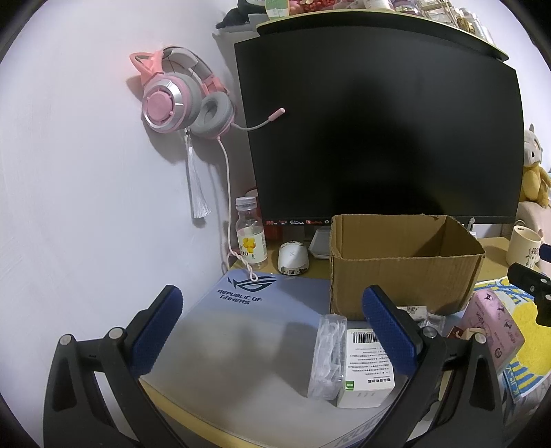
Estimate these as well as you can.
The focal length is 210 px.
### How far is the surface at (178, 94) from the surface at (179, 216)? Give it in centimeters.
~21.1 centimeters

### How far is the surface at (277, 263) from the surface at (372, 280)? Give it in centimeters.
~24.9 centimeters

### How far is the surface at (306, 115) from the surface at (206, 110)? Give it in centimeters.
~20.3 centimeters

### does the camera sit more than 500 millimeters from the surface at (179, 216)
No

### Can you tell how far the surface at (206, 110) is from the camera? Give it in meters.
~0.366 meters

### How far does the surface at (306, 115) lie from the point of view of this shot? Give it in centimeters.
~30.7 centimeters

